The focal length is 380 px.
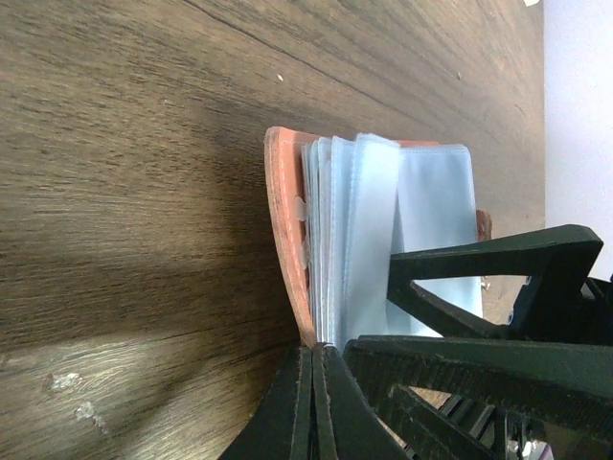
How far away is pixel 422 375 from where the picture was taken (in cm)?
9.2

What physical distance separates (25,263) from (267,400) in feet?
0.171

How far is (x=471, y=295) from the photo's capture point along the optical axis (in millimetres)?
180

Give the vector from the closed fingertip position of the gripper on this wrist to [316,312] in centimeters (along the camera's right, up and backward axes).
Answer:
(0.1, 1.3, -0.6)

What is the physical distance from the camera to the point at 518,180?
443 millimetres

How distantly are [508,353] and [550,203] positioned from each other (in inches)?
26.93

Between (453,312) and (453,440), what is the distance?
0.061m

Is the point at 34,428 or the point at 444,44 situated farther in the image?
the point at 444,44

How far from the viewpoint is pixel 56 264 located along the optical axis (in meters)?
0.074

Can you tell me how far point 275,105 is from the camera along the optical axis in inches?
4.81

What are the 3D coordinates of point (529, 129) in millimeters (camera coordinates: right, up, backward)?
(295, 140, -501)

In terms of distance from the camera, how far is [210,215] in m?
0.102

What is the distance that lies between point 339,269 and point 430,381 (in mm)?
37

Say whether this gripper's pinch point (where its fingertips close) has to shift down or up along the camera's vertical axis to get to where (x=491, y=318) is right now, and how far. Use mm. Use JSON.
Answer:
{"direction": "down", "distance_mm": 43}

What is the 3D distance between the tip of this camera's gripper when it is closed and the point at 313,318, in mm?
13

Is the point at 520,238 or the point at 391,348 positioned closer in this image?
the point at 391,348

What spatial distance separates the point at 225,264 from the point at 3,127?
2.27 inches

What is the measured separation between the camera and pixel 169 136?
3.66 inches

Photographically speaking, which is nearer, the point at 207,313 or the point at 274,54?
the point at 207,313

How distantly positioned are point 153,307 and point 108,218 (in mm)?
23

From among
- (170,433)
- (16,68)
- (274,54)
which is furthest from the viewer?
(274,54)

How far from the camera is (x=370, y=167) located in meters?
0.114

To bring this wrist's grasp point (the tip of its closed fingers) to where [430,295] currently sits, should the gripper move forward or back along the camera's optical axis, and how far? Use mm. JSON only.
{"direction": "forward", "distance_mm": 60}

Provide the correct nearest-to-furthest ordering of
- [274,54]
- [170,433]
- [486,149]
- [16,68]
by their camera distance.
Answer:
[16,68] → [170,433] → [274,54] → [486,149]

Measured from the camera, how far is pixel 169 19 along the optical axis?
9.3 cm

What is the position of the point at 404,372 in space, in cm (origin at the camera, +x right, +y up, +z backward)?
(2.4, -3.5, -9.4)

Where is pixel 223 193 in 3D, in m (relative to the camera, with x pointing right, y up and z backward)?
(-0.024, 0.011, -0.106)
